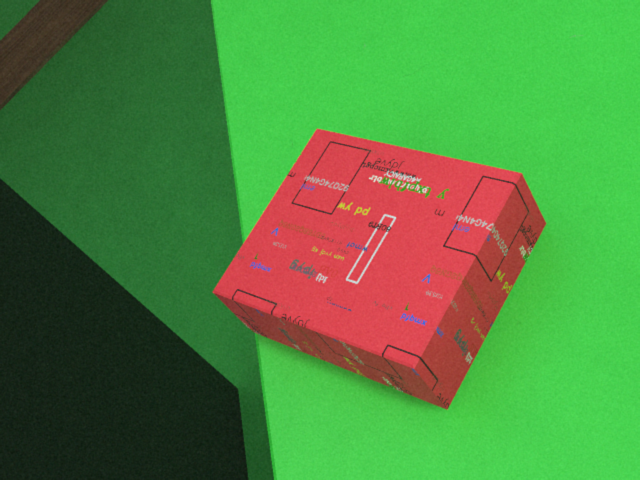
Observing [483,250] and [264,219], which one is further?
[264,219]

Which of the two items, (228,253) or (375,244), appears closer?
(375,244)

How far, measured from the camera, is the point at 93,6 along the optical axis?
199.5 cm

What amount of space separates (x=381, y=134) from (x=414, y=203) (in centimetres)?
8.1

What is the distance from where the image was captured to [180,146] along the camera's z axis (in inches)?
65.22

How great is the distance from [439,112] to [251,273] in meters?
0.112

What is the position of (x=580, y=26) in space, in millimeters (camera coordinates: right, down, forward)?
(107, -88, 421)

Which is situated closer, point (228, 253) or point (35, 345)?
point (35, 345)

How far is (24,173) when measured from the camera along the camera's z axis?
1.804m

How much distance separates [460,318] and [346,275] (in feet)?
0.143

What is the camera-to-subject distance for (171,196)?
159.9 cm

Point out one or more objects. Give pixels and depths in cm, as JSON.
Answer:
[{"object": "box", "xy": [385, 261], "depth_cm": 35.5}]

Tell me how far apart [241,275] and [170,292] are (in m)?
1.121

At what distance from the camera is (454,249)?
345mm

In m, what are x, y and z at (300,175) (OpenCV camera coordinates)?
(-0.008, -0.025, 0.396)

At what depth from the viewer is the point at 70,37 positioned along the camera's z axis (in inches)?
78.00

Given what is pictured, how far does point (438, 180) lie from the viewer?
365mm

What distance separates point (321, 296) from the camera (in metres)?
0.359
